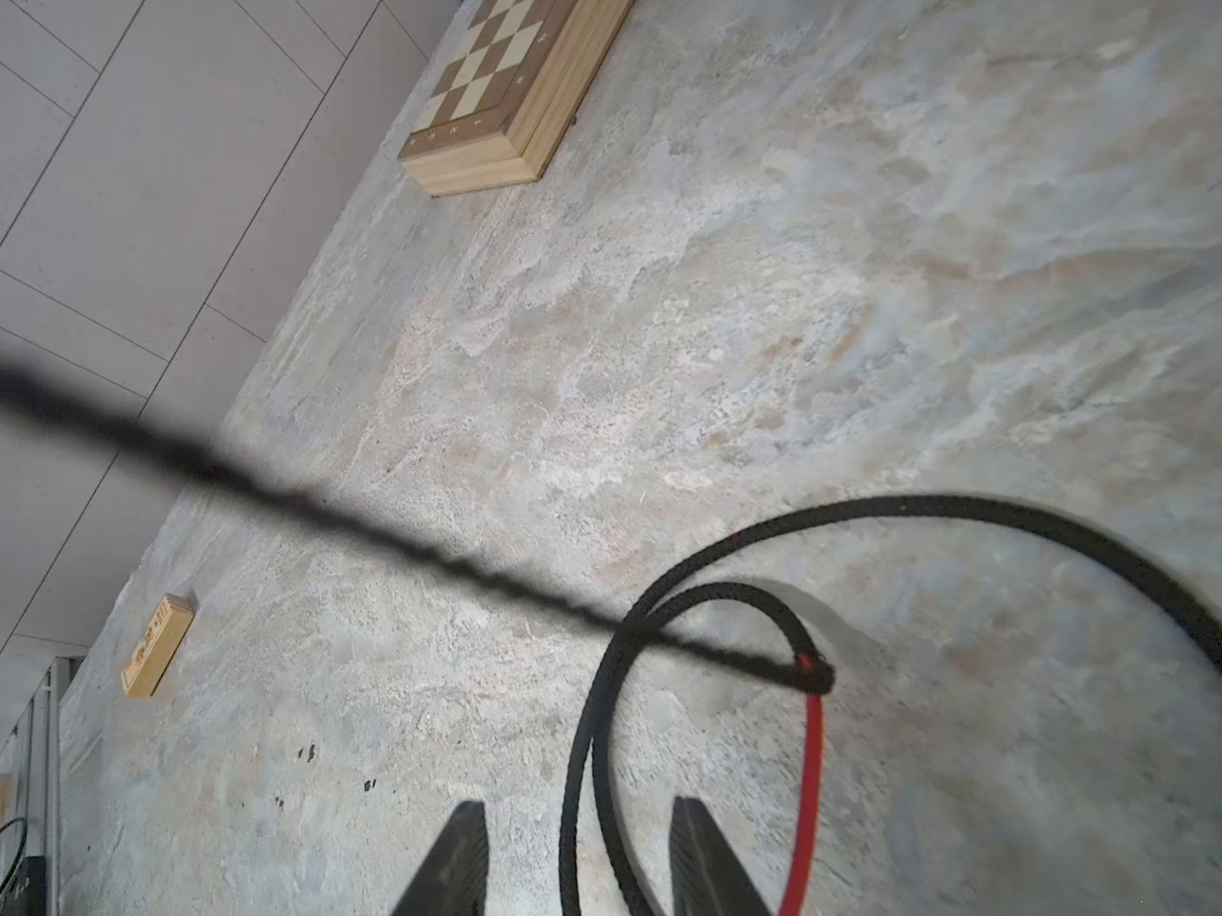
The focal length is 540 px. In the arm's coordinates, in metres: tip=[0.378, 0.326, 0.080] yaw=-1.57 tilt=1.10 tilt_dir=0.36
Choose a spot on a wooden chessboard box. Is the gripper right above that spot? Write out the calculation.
Wooden chessboard box: pixel (493, 123)
Going straight down, the gripper lands at: (707, 837)
Error right in the image ≈ -0.058 m
Error up in the image ≈ 0.309 m
Image right, in the arm's axes = (cos(yaw), sin(yaw)) = (cos(-1.57), sin(-1.57)) = (0.001, -1.000)
Image up, in the arm's axes = (-sin(yaw), cos(yaw)) = (1.000, 0.001)
Move = error right × image right + error up × image up = -0.058 × (0.001, -1.000) + 0.309 × (1.000, 0.001) = (0.309, 0.058) m
Target = tip + move = (0.378, 0.326) + (0.309, 0.058) = (0.687, 0.384) m
Length of the move = √(0.309² + 0.058²) = 0.314 m
Lined up (within 0.02 m)? 0.314 ≥ 0.02, so no
